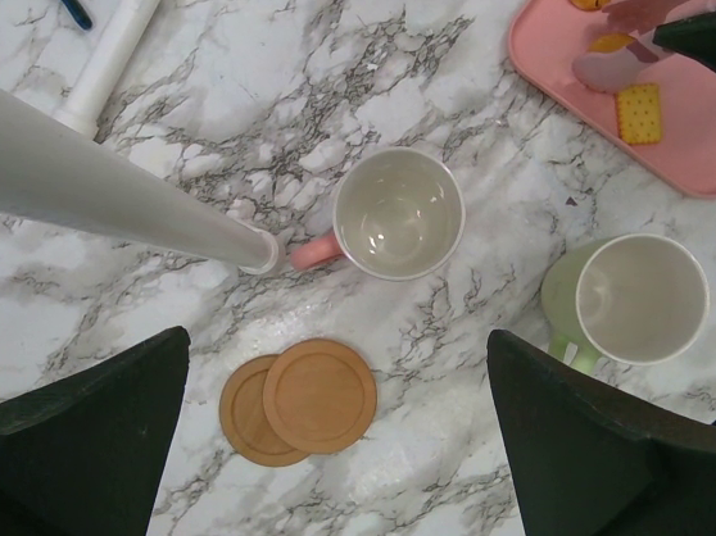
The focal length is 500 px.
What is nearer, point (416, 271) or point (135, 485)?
point (135, 485)

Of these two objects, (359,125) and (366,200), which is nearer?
(366,200)

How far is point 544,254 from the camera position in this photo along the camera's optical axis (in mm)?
406

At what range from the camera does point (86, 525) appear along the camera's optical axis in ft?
0.305

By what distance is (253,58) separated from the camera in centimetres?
42.0

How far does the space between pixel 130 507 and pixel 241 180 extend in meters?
0.334

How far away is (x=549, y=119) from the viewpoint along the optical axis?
0.410 meters

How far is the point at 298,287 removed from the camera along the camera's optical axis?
0.412m

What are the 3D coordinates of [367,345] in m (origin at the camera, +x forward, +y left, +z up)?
(0.408, -0.008, -0.063)

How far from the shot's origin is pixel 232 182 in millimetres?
417

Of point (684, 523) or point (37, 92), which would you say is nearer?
point (684, 523)

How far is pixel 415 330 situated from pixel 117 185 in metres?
0.296

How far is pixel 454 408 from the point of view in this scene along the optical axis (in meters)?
0.404

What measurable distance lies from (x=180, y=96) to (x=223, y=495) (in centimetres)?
33.3

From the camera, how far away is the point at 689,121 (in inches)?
15.86

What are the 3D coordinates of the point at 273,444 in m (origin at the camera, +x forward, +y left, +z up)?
(0.400, 0.067, -0.142)

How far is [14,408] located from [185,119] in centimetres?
37.4

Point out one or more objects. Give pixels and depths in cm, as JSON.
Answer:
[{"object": "pink mug", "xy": [397, 214], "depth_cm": 40.2}, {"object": "pale green mug", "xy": [638, 300], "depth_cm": 36.2}, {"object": "square cracker", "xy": [639, 112], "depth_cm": 39.7}]
